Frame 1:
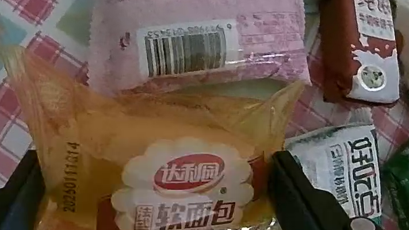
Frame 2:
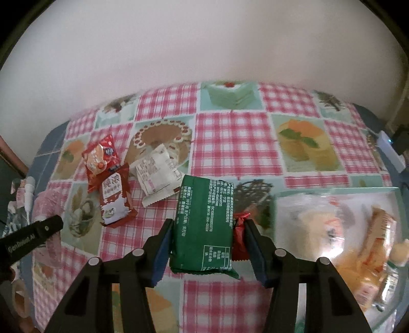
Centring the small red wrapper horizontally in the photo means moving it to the right.
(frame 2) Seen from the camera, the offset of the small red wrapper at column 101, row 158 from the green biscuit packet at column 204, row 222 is 161 mm left, 62 mm up and 99 mm forward.
